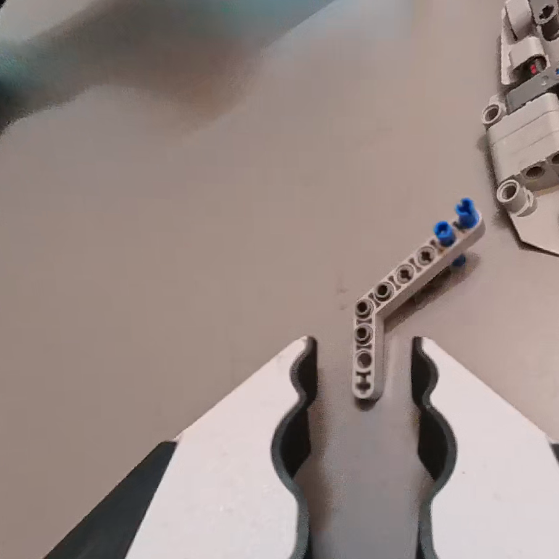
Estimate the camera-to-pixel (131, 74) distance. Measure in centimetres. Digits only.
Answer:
29.2
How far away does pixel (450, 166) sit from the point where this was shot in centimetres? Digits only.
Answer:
18.0
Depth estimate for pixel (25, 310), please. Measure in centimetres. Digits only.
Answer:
24.2
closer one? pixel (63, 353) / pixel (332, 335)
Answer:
pixel (332, 335)
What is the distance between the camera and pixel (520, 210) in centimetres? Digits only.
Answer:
15.4
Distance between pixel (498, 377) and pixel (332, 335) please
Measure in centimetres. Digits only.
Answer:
5.7
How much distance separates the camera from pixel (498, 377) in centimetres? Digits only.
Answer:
13.6
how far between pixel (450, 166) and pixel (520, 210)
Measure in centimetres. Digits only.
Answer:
3.5
